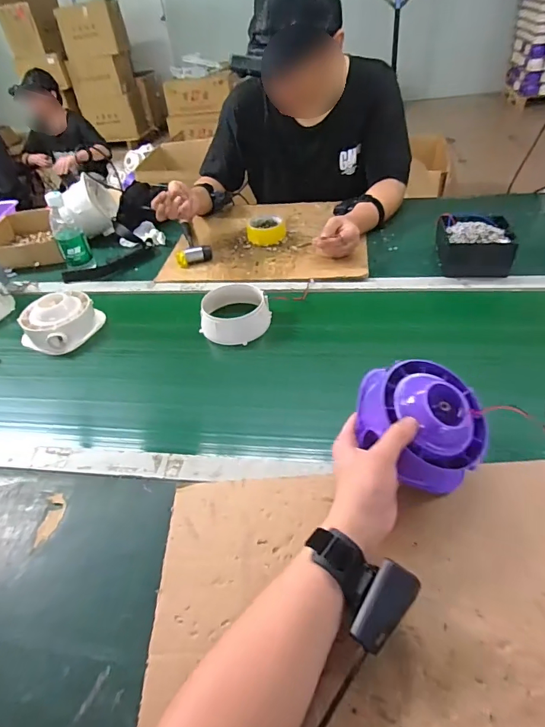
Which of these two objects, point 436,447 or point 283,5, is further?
point 283,5

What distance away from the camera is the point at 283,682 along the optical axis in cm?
33.9

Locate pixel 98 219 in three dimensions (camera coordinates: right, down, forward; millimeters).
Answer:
(-441, -368, 1056)

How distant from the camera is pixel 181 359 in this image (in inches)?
32.41

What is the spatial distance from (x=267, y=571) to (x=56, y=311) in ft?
1.986

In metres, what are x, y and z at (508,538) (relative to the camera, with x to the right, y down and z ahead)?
(0.237, 0.175, 0.447)

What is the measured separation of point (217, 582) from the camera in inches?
17.60

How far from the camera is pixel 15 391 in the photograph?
0.729m

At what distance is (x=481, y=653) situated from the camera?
0.386 meters

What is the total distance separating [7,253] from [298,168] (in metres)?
0.758

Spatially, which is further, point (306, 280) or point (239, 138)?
point (239, 138)

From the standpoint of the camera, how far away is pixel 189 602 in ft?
1.432

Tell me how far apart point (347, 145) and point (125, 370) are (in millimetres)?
754

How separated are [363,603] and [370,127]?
98.8cm

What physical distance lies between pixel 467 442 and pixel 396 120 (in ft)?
2.727

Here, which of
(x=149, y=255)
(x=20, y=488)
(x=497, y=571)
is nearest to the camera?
(x=497, y=571)

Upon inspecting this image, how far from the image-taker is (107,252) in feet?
3.373

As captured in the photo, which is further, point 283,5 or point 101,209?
point 101,209

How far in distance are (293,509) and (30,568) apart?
29.8cm

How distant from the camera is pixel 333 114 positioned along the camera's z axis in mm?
1023

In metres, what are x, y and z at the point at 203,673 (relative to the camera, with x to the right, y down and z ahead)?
(-0.051, 0.225, 0.321)

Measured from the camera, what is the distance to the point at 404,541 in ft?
1.515

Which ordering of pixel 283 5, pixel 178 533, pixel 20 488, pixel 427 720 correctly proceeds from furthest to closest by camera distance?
pixel 283 5, pixel 20 488, pixel 178 533, pixel 427 720
